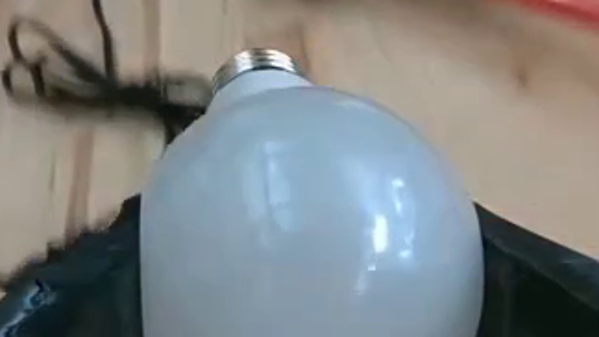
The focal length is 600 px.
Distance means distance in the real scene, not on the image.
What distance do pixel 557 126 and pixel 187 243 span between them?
0.186m

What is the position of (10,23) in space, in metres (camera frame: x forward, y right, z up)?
(0.348, -0.178, 0.089)

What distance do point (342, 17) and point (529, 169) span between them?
0.384 feet

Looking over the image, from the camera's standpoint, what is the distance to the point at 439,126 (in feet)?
0.790

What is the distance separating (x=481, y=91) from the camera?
0.247m

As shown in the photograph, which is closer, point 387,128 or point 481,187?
point 387,128

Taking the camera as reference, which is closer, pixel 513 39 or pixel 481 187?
pixel 481 187

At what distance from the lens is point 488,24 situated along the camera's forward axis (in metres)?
0.267

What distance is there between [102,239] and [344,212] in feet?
0.115

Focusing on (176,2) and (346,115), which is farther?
(176,2)

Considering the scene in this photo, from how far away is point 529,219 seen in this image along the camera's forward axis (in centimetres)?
21.1

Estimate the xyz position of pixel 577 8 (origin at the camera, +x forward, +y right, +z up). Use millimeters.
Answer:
(232, 106, 62)

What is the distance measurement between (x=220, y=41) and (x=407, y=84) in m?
0.099

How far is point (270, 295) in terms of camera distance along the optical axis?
0.083 metres

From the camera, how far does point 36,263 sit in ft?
0.782

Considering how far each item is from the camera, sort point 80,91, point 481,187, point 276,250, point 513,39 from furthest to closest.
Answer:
point 80,91
point 513,39
point 481,187
point 276,250

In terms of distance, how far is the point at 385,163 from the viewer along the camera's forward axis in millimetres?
89

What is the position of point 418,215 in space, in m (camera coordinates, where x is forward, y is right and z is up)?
(0.087, 0.017, -0.007)

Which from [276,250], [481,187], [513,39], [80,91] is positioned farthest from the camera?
[80,91]

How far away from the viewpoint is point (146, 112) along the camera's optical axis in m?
0.278

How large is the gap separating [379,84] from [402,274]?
184 mm

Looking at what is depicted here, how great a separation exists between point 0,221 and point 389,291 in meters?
0.225

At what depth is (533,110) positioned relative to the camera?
0.237m
